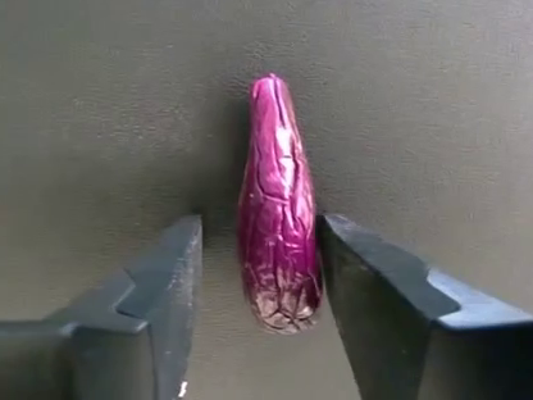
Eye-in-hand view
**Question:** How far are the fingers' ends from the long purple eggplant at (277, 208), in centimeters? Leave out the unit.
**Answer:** 2.3

